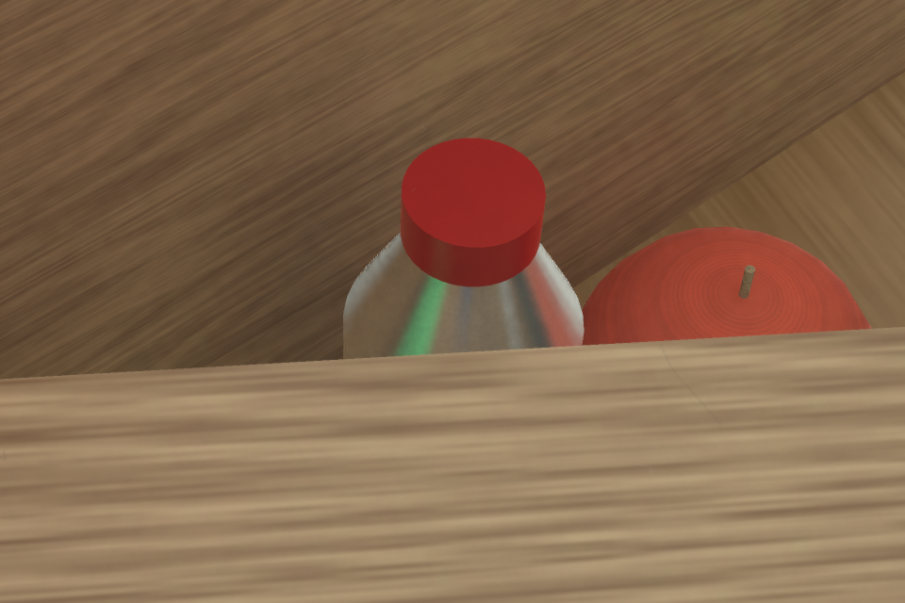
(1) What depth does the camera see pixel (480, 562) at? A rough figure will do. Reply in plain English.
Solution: Pixel (480, 562) sits about 21 cm away.
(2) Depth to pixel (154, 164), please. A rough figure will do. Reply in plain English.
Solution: 41 cm.
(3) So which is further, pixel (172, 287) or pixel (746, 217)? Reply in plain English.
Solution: Pixel (746, 217).
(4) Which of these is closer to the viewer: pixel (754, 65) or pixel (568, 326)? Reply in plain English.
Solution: Pixel (568, 326) is in front.
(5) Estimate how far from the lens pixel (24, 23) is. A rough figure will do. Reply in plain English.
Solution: Depth: 36 cm.
